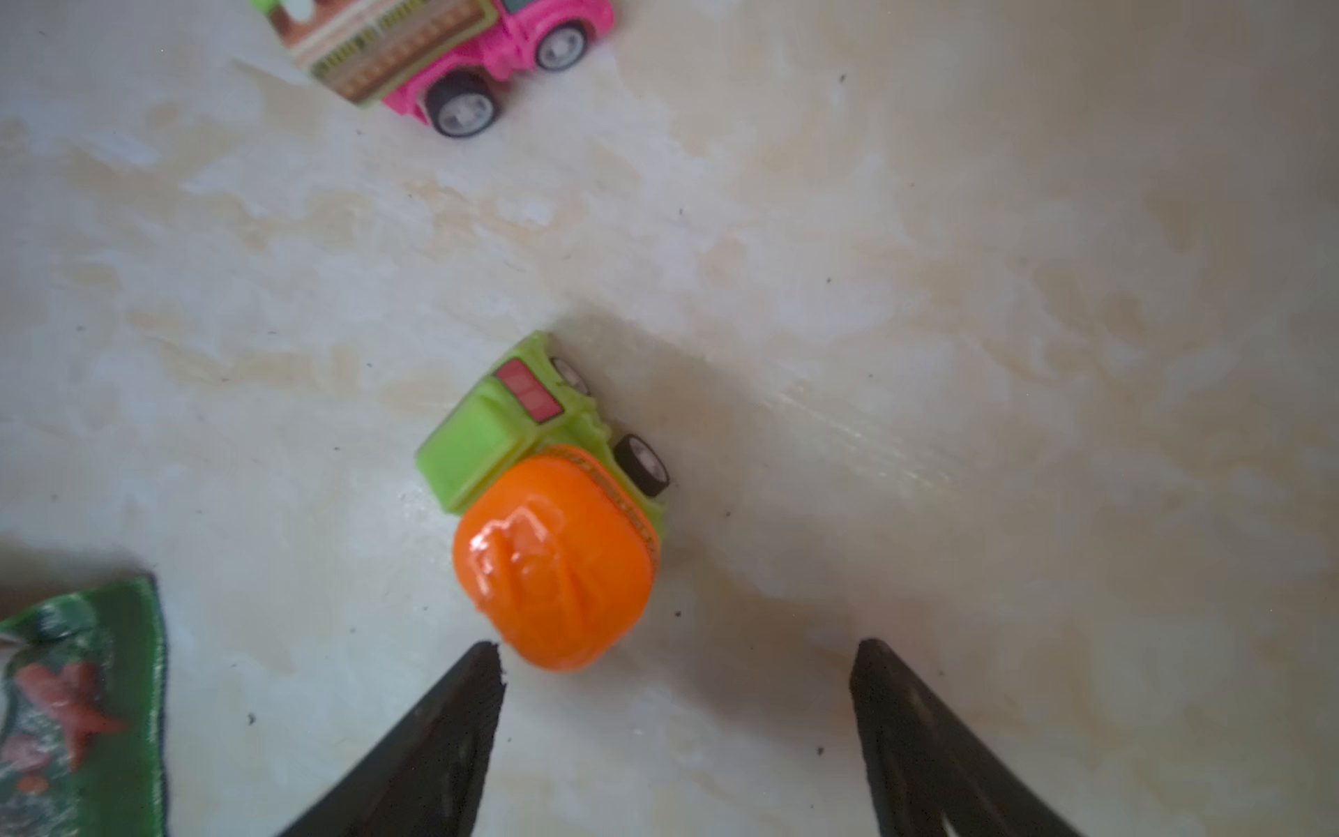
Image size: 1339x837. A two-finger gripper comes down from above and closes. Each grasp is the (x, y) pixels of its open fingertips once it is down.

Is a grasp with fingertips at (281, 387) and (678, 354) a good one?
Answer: No

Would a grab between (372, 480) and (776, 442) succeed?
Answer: Yes

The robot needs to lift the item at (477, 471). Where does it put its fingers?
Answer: [[462, 355], [693, 579]]

